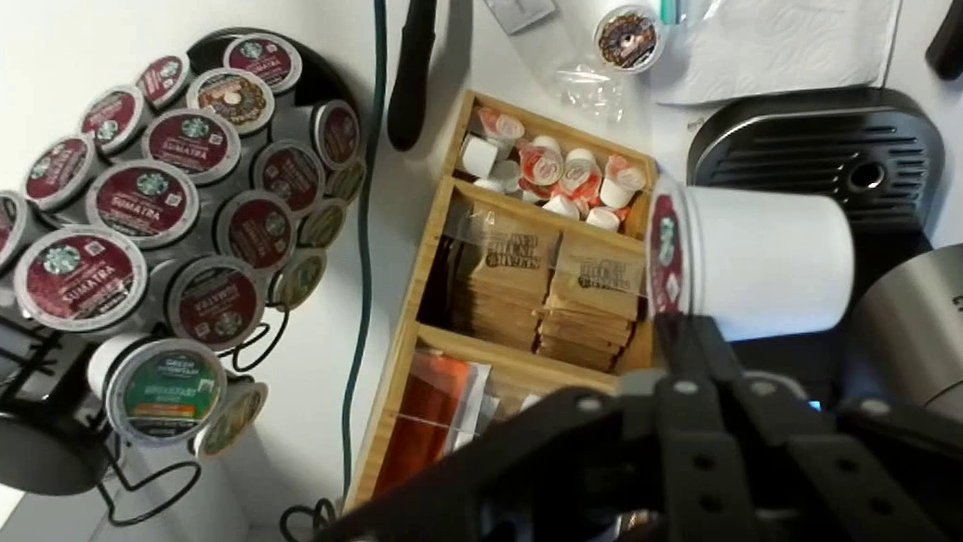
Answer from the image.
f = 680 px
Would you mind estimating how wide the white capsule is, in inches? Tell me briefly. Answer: Something like 2 in.
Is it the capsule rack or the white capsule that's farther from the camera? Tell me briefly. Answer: That's the capsule rack.
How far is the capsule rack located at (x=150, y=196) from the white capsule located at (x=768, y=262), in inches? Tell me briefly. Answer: My estimate is 13 in.
